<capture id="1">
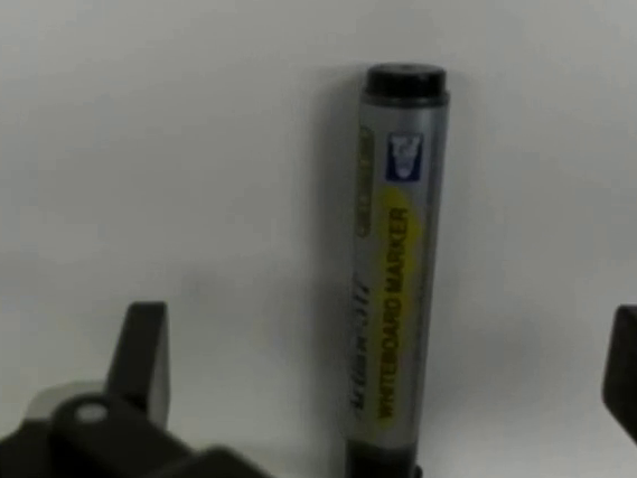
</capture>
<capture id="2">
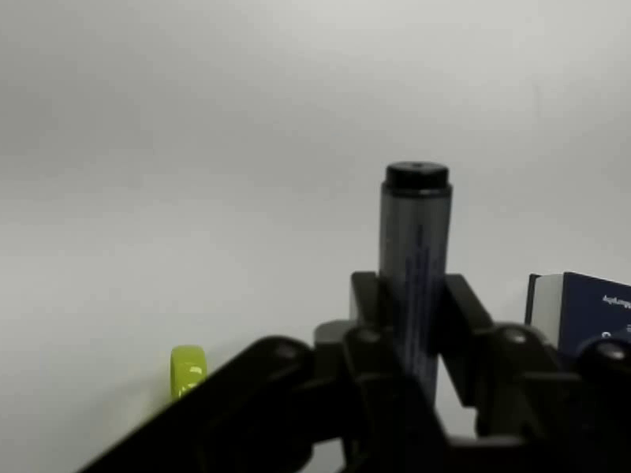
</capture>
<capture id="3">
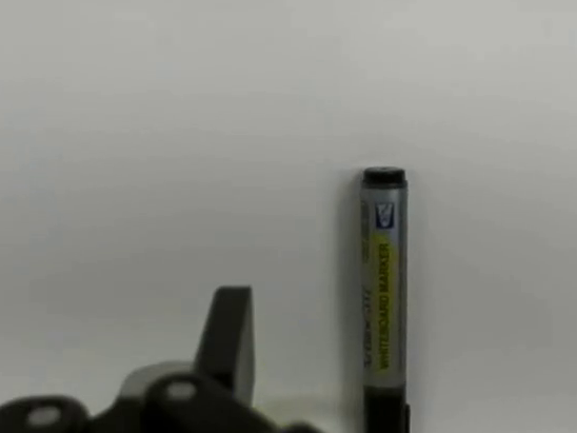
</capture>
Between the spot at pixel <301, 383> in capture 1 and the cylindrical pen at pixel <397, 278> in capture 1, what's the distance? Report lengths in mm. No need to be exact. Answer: Looks like 44 mm.
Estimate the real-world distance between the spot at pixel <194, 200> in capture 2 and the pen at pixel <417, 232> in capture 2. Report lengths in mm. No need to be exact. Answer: I get 271 mm.
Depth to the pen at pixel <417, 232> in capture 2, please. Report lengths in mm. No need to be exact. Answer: Somewhere near 154 mm.
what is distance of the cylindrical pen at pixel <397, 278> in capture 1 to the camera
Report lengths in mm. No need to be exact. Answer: I'd estimate 187 mm.
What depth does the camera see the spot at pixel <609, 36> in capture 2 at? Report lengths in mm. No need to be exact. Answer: I'd estimate 530 mm.
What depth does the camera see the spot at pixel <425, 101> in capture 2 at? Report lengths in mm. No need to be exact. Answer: It's 465 mm away.
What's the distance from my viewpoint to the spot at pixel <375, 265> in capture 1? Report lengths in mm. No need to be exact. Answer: It's about 186 mm away.
